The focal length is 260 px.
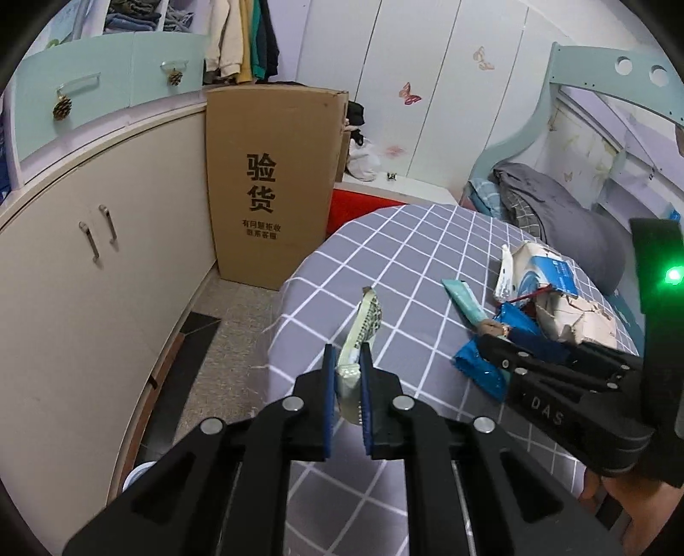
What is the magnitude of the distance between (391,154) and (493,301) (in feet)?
4.530

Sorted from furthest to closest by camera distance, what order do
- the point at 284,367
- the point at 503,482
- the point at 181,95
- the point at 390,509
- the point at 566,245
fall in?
1. the point at 566,245
2. the point at 181,95
3. the point at 284,367
4. the point at 390,509
5. the point at 503,482

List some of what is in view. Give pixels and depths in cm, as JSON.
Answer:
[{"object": "checked bench", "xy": [410, 257], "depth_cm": 26.4}, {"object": "tall box", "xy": [269, 180], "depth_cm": 81.2}, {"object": "pale green wrapper", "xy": [361, 332], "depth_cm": 12.9}]

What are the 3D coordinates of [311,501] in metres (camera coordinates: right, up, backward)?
(-0.017, -0.108, -0.099)

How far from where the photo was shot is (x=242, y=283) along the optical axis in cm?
115.1

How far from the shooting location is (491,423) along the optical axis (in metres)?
0.063

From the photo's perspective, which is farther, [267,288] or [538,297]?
[267,288]

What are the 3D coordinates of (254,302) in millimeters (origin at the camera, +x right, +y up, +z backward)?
(-386, -72, -1086)

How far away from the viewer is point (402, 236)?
292 mm

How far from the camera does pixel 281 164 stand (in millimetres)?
769

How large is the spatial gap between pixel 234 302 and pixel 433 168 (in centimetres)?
131.5

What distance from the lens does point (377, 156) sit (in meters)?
1.260

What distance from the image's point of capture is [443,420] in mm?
69

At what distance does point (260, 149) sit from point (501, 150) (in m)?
1.352

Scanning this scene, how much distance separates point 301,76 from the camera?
3.525 ft

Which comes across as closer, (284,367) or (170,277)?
(284,367)

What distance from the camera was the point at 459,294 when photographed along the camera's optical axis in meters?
0.227

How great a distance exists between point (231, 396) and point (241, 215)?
0.652 m
